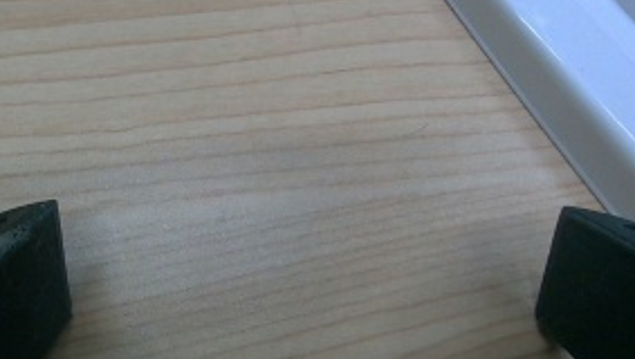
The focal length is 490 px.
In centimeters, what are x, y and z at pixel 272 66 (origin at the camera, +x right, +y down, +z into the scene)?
(-1.2, -2.9, 12.4)

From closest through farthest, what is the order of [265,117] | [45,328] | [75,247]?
1. [45,328]
2. [75,247]
3. [265,117]

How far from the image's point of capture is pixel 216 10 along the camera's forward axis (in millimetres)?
131

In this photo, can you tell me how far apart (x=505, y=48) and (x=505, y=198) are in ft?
0.134

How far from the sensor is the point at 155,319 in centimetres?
9.2

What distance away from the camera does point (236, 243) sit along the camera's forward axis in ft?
0.332

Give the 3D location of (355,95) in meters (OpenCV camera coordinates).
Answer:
(0.009, -0.020, 0.123)

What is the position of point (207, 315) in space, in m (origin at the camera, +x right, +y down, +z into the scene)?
(-0.022, 0.027, 0.093)

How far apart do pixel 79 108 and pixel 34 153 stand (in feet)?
0.050

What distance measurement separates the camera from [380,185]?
0.111 metres

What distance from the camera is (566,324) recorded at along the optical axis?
8.5 cm

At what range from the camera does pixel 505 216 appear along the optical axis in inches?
4.39

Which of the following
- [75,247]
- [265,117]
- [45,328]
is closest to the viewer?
[45,328]

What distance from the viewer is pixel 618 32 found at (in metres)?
0.130

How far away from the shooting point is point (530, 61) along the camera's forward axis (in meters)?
0.125

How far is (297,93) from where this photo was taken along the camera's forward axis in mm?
121

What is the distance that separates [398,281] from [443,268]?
1.0cm

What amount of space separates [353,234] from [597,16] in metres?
0.084

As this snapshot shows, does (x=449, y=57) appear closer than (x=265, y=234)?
No

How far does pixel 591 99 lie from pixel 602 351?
2.41 inches

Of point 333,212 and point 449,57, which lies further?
point 449,57

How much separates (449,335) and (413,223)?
0.024 metres

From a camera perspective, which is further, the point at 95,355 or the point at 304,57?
the point at 304,57
